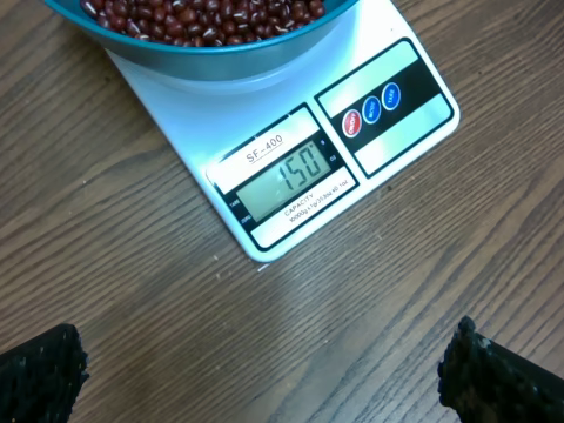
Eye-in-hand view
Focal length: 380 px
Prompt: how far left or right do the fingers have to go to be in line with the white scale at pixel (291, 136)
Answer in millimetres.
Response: My estimate is 12 mm right.

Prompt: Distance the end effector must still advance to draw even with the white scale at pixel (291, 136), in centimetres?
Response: I'd say 14 cm.

